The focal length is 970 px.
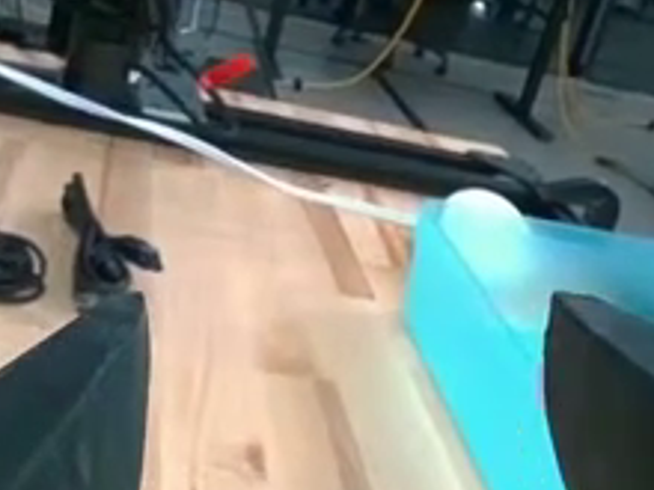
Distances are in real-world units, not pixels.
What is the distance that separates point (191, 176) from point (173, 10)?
0.128m

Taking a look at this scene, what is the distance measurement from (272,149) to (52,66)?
0.188 metres

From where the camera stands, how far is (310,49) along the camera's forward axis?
15.008ft

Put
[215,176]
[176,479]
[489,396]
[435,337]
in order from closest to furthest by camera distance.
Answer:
[176,479], [489,396], [435,337], [215,176]

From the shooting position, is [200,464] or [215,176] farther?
[215,176]

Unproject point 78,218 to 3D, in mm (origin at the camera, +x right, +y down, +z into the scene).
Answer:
(-139, -15, 536)

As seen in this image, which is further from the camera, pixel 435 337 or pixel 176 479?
pixel 435 337

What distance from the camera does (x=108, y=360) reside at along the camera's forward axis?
8.6 cm

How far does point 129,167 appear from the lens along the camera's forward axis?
64.9cm

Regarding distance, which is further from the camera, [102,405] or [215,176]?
[215,176]

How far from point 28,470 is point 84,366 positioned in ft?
0.062

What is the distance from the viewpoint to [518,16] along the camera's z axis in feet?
15.236

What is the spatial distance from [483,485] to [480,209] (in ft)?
0.662

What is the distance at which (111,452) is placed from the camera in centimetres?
8.7

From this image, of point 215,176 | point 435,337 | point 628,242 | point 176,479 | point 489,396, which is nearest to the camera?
point 176,479

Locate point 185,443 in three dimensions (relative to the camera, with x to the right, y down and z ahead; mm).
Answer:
(-58, 81, 401)

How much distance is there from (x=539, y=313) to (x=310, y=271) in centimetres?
14.3

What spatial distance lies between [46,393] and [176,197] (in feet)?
1.826

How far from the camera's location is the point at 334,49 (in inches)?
180.20

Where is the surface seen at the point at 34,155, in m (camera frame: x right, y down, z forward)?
(-0.193, -0.059, 0.627)

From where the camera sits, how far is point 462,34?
465.7 cm

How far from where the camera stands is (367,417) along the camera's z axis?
457 millimetres

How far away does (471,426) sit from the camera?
1.492 ft
